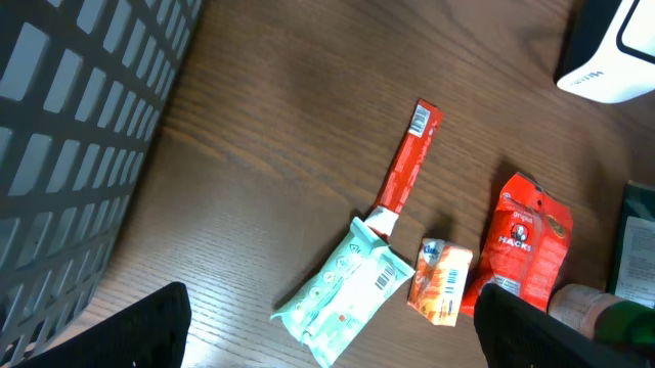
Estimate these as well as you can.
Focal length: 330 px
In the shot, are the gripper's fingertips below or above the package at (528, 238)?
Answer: Below.
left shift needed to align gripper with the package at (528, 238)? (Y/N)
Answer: N.
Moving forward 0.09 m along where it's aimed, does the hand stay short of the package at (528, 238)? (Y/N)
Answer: Y.
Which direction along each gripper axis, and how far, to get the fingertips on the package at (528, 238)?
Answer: Right 0.200 m, down 0.123 m, forward 0.204 m.
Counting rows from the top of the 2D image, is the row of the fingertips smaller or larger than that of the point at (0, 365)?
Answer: Smaller.
